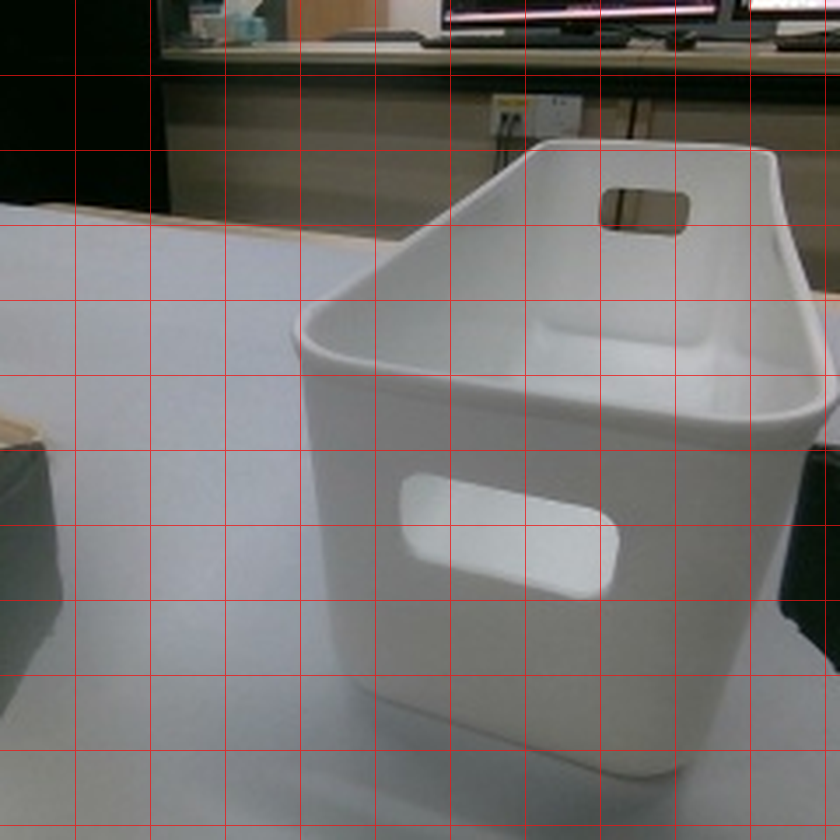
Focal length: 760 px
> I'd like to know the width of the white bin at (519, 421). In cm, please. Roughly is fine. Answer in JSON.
{"value_cm": 9}
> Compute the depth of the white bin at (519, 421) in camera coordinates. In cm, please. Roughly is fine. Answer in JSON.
{"value_cm": 13}
